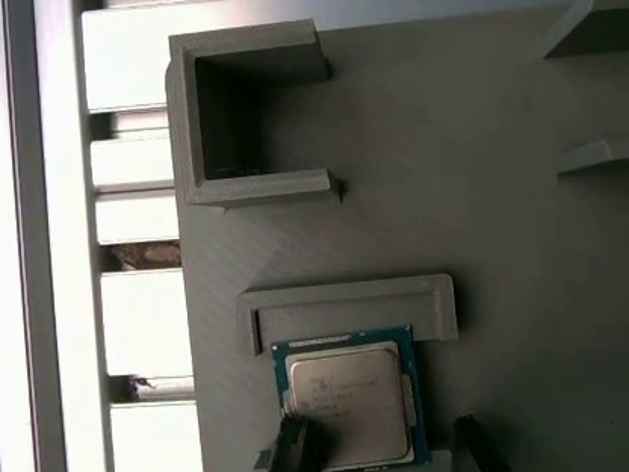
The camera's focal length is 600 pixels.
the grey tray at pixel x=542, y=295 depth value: 6.5 inches
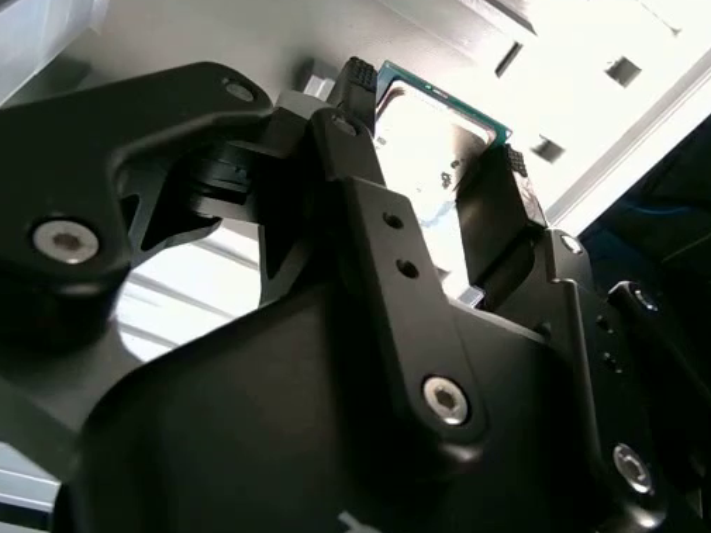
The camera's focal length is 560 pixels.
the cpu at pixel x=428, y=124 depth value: 5.8 inches
